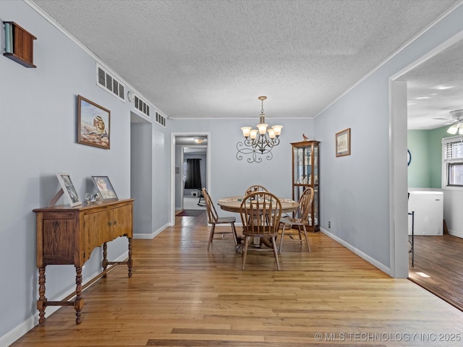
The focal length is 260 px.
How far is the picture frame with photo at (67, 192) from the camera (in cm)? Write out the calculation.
Endpoints: (61, 173), (76, 206)
Physical span ≈ 29.2 cm
Span in the image = sqrt((76 - 61)^2 + (206 - 173)^2) = 36 px
Distance = focal length * physical span / span in the image = 260 * 29.2 / 36 = 210.9 cm
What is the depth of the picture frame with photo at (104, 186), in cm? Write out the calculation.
Endpoints: (91, 176), (118, 199)
Physical span ≈ 36.9 cm
Span in the image = sqrt((118 - 91)^2 + (199 - 176)^2) = 35 px
Distance = focal length * physical span / span in the image = 260 * 36.9 / 35 = 274.1 cm
